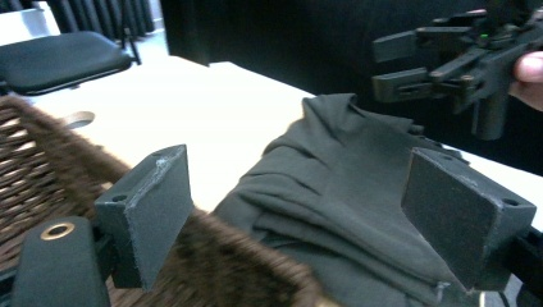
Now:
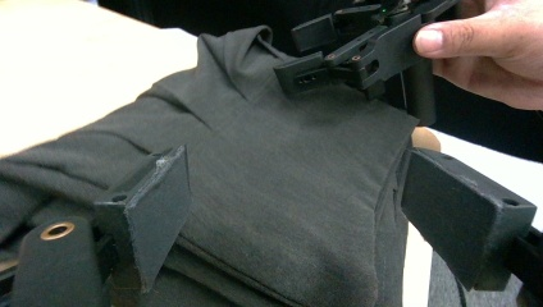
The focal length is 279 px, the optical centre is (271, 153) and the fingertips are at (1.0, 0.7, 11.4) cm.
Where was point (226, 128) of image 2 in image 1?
[338, 168]
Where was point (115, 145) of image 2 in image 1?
[287, 181]
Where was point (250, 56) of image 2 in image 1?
[346, 117]
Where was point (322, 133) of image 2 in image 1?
[402, 172]
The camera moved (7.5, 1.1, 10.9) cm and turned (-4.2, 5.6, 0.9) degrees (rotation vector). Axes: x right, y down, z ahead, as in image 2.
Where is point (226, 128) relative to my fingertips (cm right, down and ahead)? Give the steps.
In image 1: (338, 168)
Lens distortion: small
Without the rotation = (338, 168) rotated by (4.2, -5.6, -0.9) degrees = (310, 147)
Shift in x = 310 - 226 = 84 px
Pixels from centre = 310 - 271 = 39 px
Depth = (focal length * move right - pixels from centre * move ahead) / shift = (279 * 7.5 - 39 * 10.9) / 84 = (2092.5 - 425.1) / 84 = 1667.4 / 84 = 19.9 cm
Right of the camera = (x - centre x) * depth / focal length = (226 - 271) * 19.9 / 279 = -3.2 cm
Down from the camera = (y - centre y) * depth / focal length = (128 - 153) * 19.9 / 279 = -1.8 cm
From the fingertips = (right, down, depth) - fingertips = (-3.2, -1.8, 19.9) - (1.0, 0.7, 11.4) = (-4.2, -2.5, 8.5) cm
Would the fingertips close on that exact spot? no
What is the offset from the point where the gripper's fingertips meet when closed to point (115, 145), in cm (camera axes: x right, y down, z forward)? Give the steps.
In image 1: (287, 181)
Lens distortion: small
Without the rotation = (287, 181) rotated by (4.2, -5.6, -0.9) degrees = (260, 160)
Shift in x = 260 - 115 = 145 px
Pixels from centre = 260 - 271 = -11 px
Depth = (focal length * move right - pixels from centre * move ahead) / shift = (279 * 7.5 - (-11) * 10.9) / 145 = (2092.5 - (-119.9)) / 145 = 2212.4 / 145 = 15.3 cm
Right of the camera = (x - centre x) * depth / focal length = (115 - 271) * 15.3 / 279 = -8.6 cm
Down from the camera = (y - centre y) * depth / focal length = (145 - 153) * 15.3 / 279 = -0.4 cm
From the fingertips = (right, down, depth) - fingertips = (-8.6, -0.4, 15.3) - (1.0, 0.7, 11.4) = (-9.6, -1.1, 3.9) cm
Would the fingertips close on that exact spot? no
